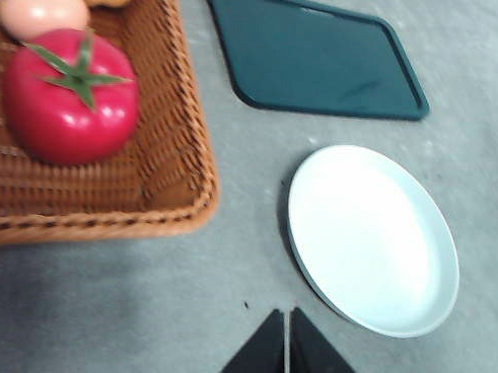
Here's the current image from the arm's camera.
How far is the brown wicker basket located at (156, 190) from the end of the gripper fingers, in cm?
22.7
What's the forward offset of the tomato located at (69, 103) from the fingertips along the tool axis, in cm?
16.7
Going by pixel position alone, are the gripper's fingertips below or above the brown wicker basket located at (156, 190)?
below
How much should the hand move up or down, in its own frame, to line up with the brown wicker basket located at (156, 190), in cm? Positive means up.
-2.9
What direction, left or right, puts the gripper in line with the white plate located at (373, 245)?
right
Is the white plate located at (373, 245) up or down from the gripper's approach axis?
down
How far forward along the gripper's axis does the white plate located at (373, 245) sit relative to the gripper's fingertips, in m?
0.286
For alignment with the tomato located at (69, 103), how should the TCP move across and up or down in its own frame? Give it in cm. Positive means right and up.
-12.7, 3.6
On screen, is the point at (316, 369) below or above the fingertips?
below
